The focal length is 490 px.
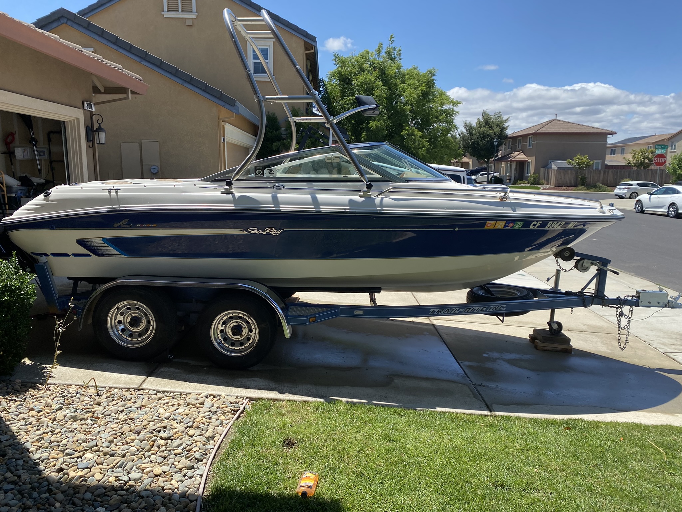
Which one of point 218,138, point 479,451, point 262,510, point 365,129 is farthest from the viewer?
point 365,129

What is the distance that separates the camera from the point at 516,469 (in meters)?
3.20

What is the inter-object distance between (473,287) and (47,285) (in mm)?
4302

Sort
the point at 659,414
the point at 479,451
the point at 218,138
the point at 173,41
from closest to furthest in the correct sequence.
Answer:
the point at 479,451, the point at 659,414, the point at 218,138, the point at 173,41

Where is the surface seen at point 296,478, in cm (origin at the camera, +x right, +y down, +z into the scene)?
(-27, 134, 298)

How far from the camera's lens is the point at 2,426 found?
10.8 feet

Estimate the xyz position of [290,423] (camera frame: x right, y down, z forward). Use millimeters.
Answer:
(-373, 1225, 3627)

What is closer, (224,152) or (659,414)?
(659,414)

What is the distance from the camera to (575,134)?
51.8m

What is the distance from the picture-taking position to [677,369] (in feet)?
17.5

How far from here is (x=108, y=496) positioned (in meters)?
2.72

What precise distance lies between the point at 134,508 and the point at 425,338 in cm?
399

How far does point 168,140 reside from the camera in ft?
41.2

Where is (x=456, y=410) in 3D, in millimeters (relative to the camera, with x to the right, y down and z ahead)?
(948, 1271, 4062)

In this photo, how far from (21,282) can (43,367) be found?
0.83 meters

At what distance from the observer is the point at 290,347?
5.44 metres

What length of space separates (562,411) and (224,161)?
1060 centimetres

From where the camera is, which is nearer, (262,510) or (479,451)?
(262,510)

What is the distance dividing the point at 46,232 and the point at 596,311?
7.30m

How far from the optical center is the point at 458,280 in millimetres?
4980

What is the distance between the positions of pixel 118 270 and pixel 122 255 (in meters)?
0.22

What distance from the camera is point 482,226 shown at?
4.51m

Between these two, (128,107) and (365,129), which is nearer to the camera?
(128,107)
